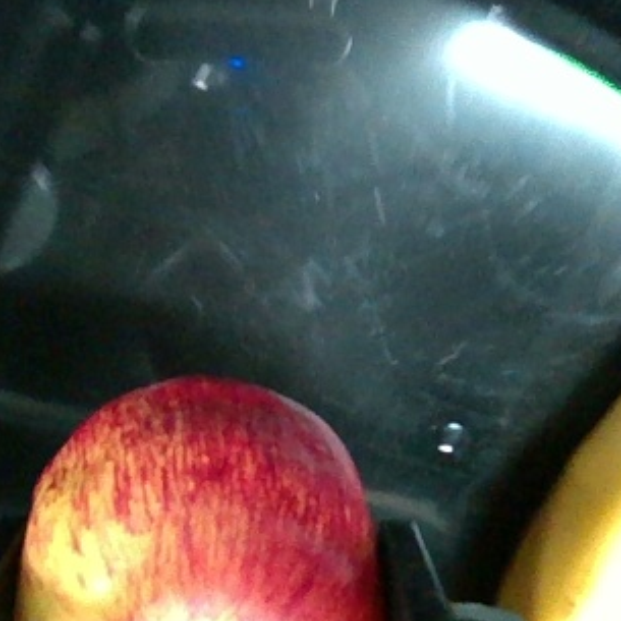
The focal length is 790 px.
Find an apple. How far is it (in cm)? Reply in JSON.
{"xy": [200, 613], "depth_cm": 12.4}
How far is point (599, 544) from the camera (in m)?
0.197
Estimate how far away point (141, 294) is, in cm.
21.3
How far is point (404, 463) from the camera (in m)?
0.228
